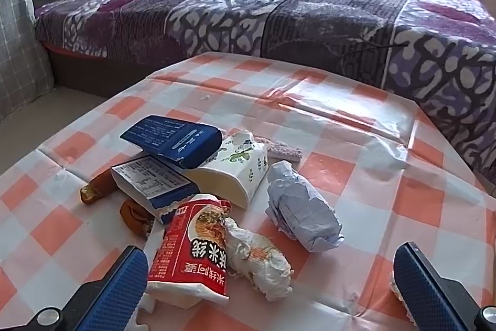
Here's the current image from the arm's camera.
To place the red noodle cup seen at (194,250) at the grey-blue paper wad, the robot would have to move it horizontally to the right in the image.
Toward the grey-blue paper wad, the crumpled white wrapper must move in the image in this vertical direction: up.
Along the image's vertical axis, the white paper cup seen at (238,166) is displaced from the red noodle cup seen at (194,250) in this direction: up.
